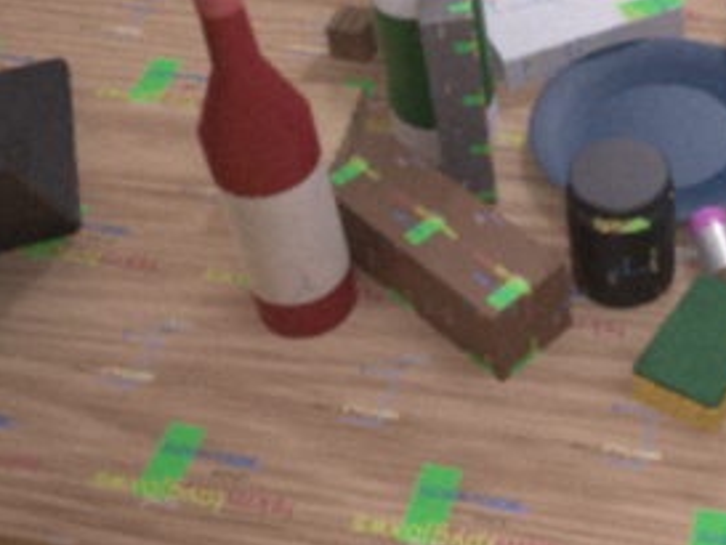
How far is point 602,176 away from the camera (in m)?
0.94

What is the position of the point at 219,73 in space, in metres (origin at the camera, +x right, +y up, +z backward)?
(-0.089, 0.127, -0.881)

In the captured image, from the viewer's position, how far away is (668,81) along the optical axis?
115.4cm

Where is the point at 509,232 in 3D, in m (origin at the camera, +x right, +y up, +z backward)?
(0.105, 0.028, -0.975)

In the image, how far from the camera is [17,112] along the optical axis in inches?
49.23

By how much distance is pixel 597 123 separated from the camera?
3.724 ft

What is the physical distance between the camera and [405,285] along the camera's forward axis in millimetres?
1019

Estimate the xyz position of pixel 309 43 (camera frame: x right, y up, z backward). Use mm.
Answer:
(-48, 212, -1273)

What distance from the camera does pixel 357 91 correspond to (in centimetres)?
117.0

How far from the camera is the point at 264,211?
3.075 feet

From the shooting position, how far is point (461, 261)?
964 mm

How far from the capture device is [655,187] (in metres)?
0.93
